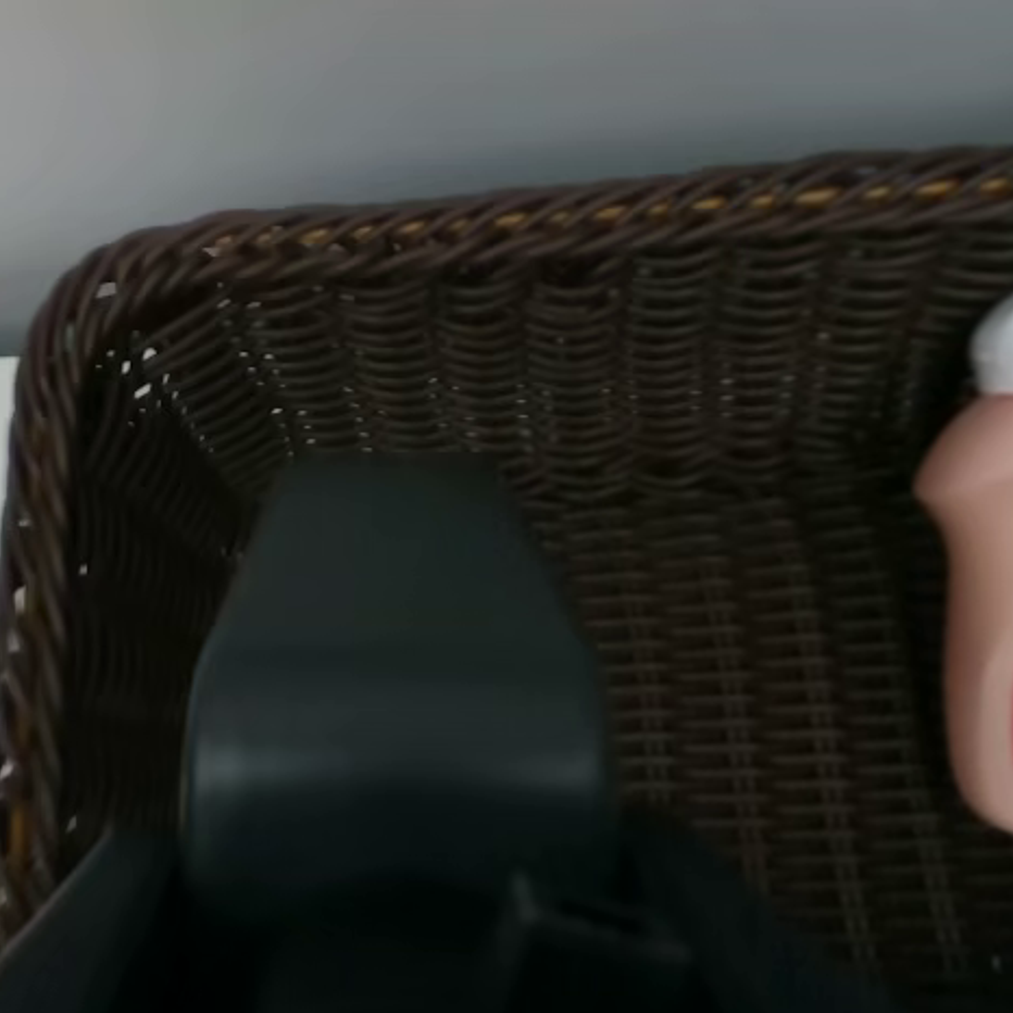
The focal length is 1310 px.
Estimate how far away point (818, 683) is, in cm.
31.1
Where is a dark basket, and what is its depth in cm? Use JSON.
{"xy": [705, 368], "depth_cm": 30.3}
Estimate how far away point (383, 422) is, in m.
0.32
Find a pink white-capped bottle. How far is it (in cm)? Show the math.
Pixel: (985, 477)
Opposite edges: (982, 327), (982, 816)
Apparent span = 816 − 327 = 489 px
Actual span ≈ 10.0 cm
Distance = focal length × actual span / apparent span = 1310 × 10.0 / 489 = 26.8 cm
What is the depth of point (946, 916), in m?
0.29
